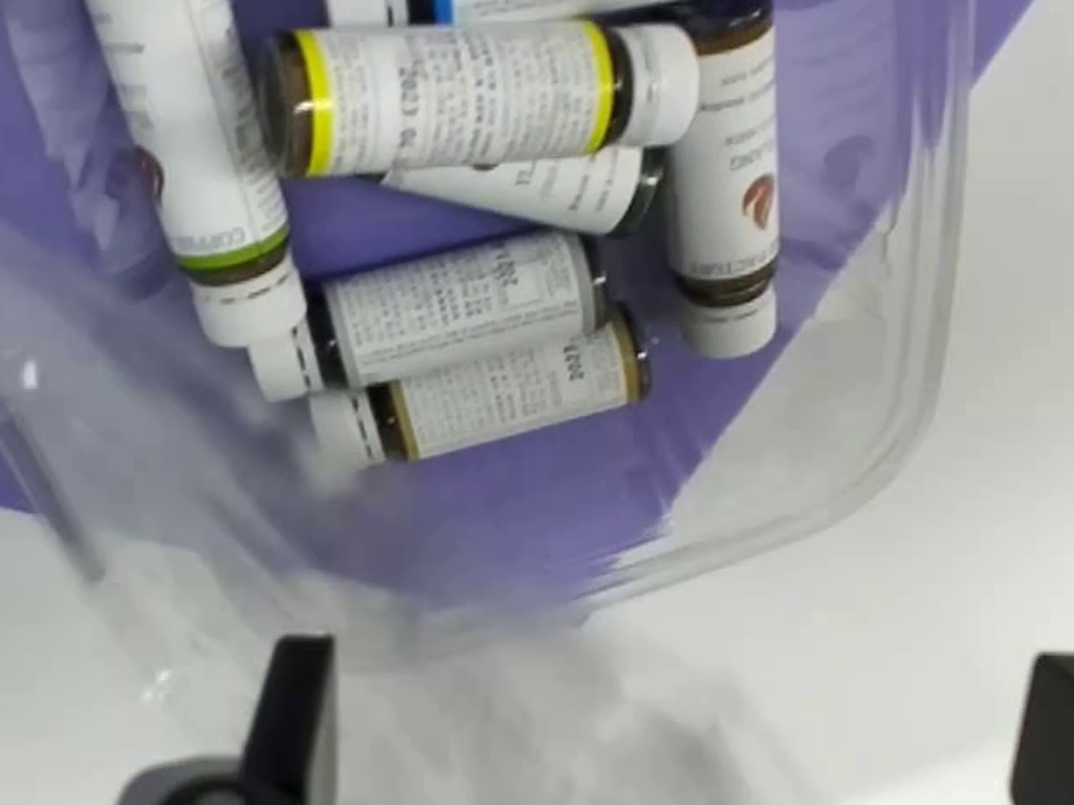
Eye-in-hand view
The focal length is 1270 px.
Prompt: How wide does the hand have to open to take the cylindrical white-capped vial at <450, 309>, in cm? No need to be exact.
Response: Roughly 2 cm.

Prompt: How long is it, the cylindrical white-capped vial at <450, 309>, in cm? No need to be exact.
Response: Around 8 cm long.

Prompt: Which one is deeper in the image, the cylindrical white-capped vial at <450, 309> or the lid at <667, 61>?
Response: The cylindrical white-capped vial, it's more distant.

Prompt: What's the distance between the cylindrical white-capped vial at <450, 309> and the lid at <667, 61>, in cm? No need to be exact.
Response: Estimated: 7 cm.

